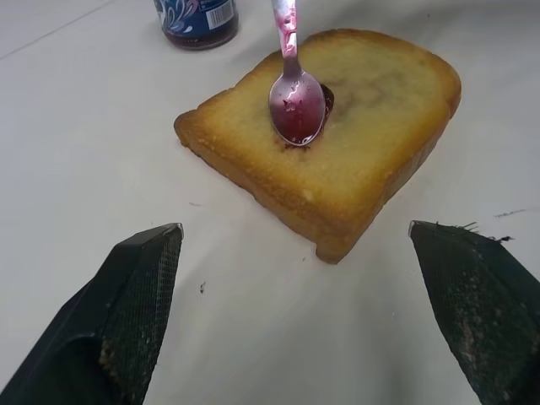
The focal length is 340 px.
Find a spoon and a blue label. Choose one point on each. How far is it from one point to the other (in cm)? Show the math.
Spoon: pixel (297, 105), depth ≈ 15.0 cm
Blue label: pixel (188, 18), depth ≈ 21.7 cm
Difference in the image plane ≈ 10.1 cm
Depth difference = 21.7 - 15.0 = 6.7 cm
Distance = sqrt(difference in the image plane^2 + depth difference^2) = sqrt(10.1^2 + 6.7^2) = 12.1 cm
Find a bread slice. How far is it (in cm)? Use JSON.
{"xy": [396, 92], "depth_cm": 17.0}
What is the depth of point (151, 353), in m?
0.076
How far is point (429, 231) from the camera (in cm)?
9.3
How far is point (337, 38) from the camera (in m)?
0.202
